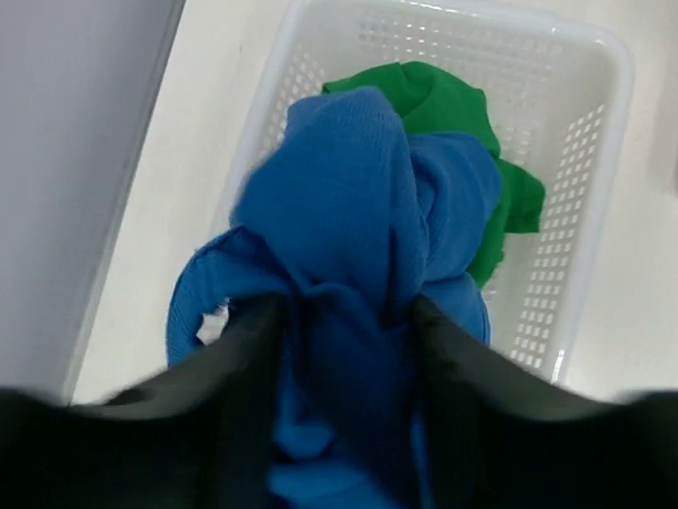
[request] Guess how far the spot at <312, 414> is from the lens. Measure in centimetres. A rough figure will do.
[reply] It's roughly 14 cm from the lens.
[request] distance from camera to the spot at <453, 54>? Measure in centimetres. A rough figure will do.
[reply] 40 cm.
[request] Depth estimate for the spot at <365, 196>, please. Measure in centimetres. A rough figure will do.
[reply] I'd say 14 cm.
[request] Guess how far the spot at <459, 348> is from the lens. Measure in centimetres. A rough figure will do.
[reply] Somewhere near 10 cm.
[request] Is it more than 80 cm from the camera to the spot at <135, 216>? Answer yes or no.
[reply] No.
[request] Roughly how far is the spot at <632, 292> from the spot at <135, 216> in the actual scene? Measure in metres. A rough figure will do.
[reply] roughly 0.47 m
